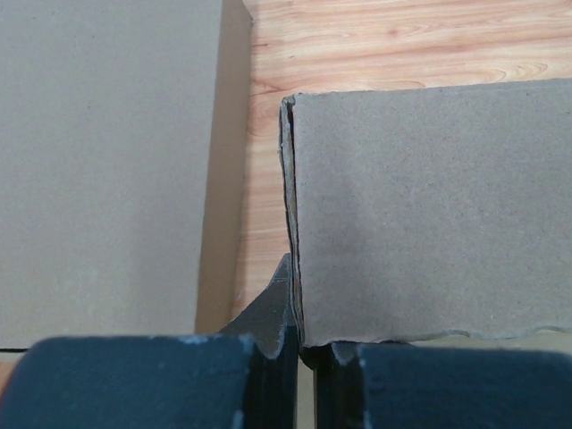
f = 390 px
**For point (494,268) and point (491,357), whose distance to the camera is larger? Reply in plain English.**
Point (494,268) is the farther one.

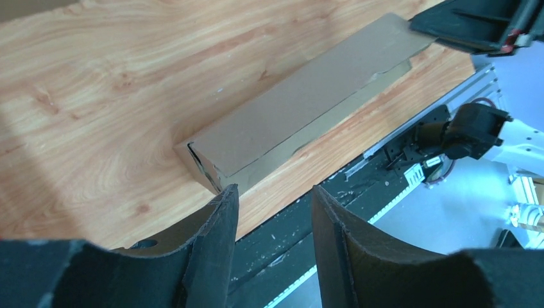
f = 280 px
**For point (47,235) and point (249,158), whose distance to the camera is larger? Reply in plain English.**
Point (47,235) is the farther one.

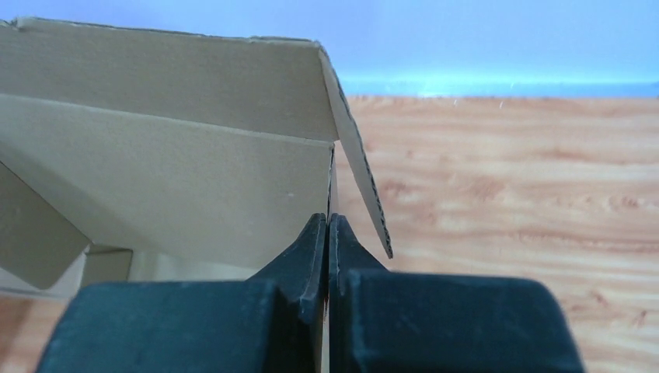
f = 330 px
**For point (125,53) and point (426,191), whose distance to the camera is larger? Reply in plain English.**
Point (426,191) is the farther one.

